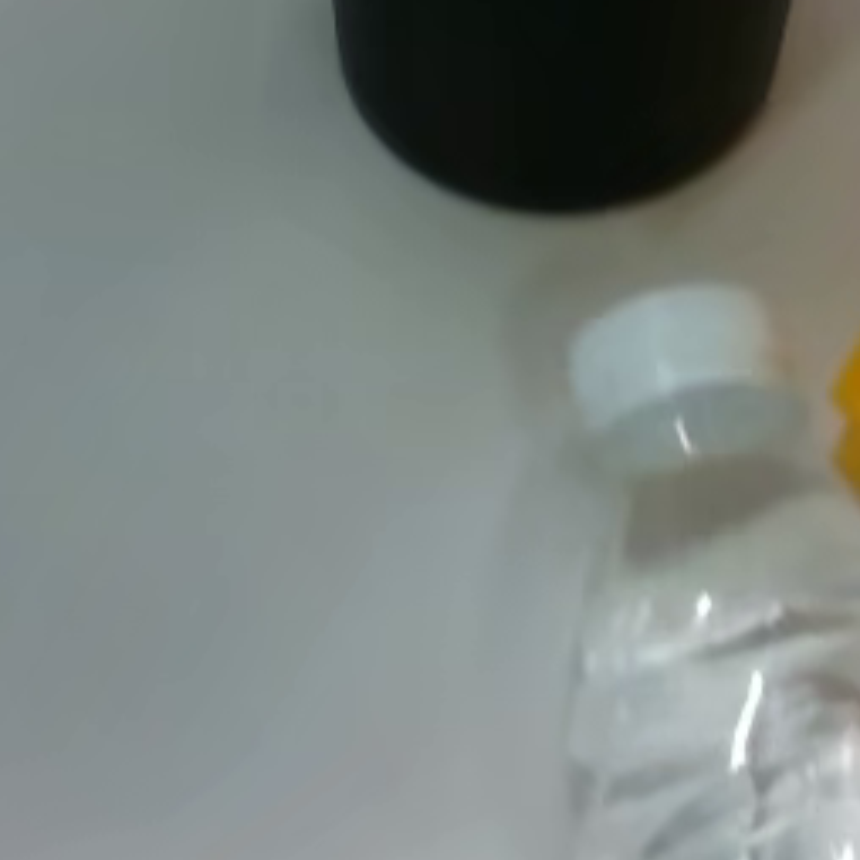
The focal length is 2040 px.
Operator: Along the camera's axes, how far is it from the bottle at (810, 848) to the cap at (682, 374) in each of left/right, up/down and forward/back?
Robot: left 1.0 cm, up 5.6 cm and forward 3.9 cm
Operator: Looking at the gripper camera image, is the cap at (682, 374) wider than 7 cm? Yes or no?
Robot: no
